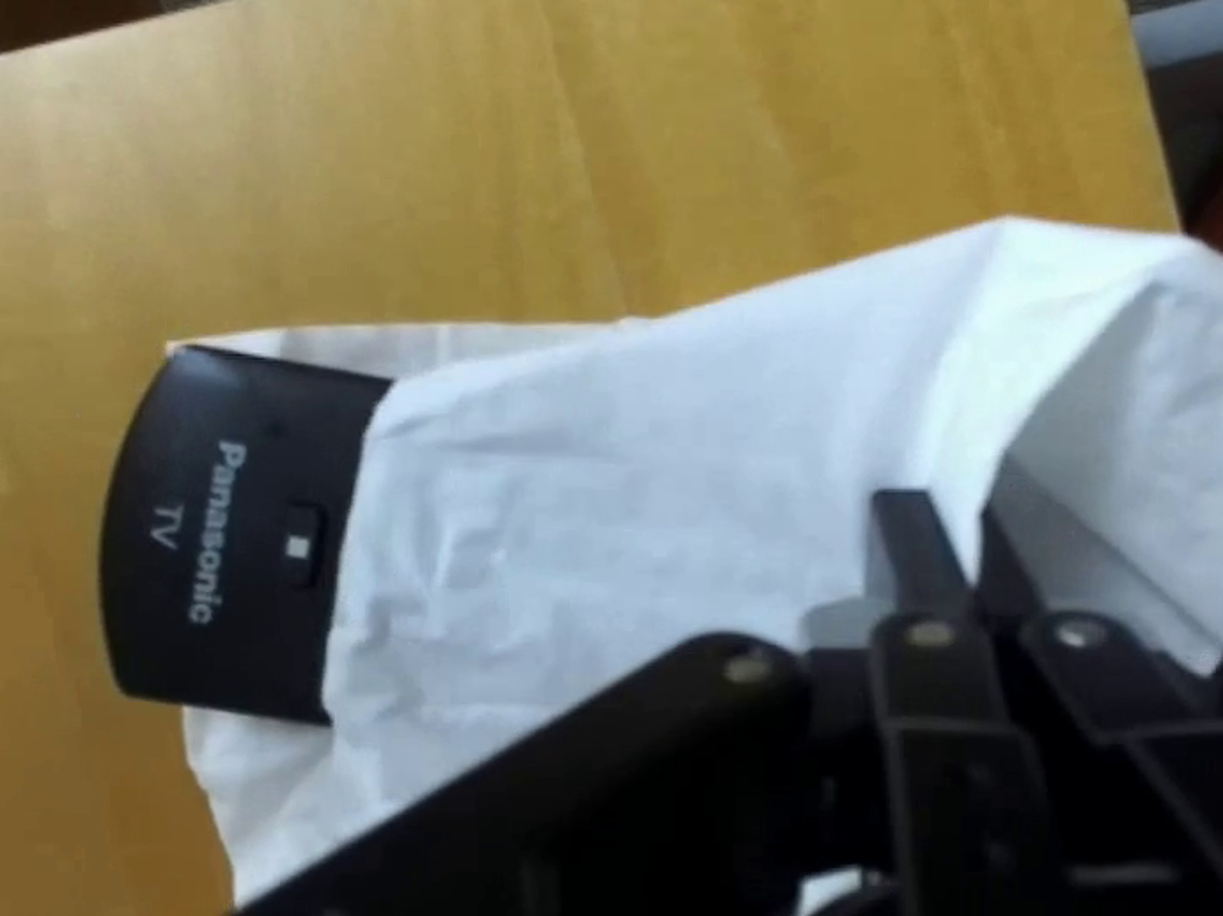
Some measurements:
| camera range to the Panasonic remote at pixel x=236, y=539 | 0.18 m. |
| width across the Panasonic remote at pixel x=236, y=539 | 0.03 m. |
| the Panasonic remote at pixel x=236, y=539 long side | 0.05 m. |
